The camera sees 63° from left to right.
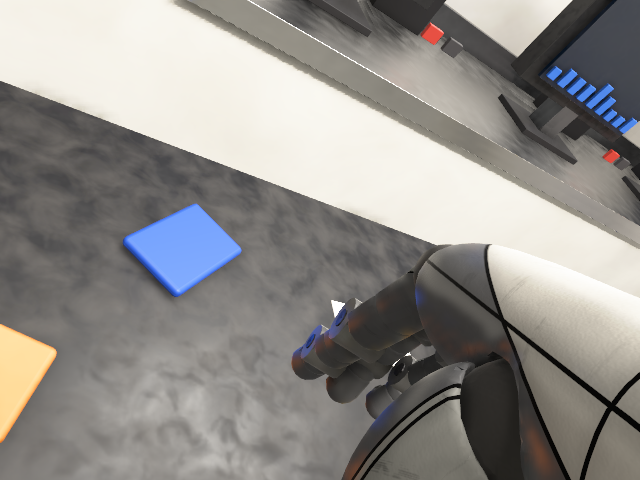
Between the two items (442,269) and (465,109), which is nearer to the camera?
(442,269)

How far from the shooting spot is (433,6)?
1644 millimetres

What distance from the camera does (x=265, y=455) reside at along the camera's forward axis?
518 millimetres

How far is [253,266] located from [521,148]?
1170mm

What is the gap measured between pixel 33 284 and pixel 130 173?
21.3 cm

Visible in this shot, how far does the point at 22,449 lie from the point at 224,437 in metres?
0.17

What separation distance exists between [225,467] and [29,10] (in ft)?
3.13

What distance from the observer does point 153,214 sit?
0.64 meters

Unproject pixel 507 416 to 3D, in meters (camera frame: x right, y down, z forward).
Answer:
(0.028, 0.026, 0.077)

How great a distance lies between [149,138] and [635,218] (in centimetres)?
184.1

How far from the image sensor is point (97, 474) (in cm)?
41.9

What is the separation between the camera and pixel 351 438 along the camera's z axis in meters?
0.60

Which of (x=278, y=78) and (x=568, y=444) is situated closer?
(x=568, y=444)

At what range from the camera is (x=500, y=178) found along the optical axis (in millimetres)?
1591

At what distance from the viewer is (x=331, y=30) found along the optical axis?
121.3cm

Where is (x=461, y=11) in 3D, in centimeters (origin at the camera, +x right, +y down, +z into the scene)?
(54.9, -88.7, 200.9)

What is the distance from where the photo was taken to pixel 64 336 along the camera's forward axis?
47.5 cm

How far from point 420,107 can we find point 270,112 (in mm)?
375

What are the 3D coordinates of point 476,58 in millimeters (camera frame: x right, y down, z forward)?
(631, -731, 2086)

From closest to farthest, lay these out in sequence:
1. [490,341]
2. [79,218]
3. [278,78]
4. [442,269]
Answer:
[490,341] < [442,269] < [79,218] < [278,78]

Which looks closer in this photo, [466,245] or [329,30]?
[466,245]

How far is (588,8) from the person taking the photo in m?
1.43

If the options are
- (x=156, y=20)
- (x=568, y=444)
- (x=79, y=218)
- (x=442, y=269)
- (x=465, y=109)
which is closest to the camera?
(x=568, y=444)
